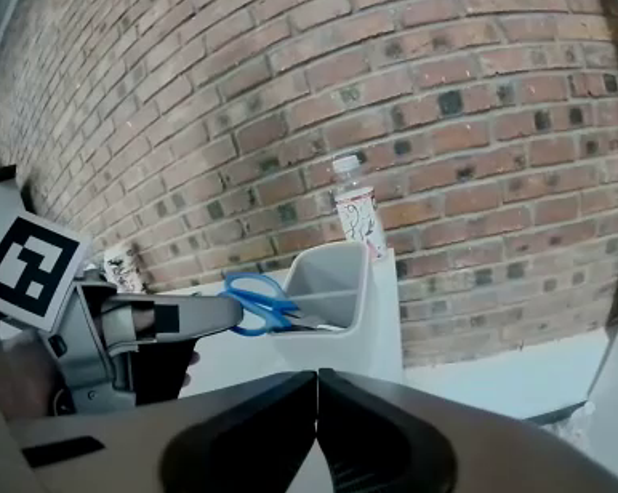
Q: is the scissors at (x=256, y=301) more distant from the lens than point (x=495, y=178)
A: no
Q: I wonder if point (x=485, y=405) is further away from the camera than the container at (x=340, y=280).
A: yes
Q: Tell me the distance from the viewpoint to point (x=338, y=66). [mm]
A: Depth: 367 mm.
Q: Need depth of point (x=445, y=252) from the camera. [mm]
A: The depth is 443 mm.
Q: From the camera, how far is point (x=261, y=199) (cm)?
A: That's 50.6 cm.
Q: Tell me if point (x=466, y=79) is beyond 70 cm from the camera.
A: no
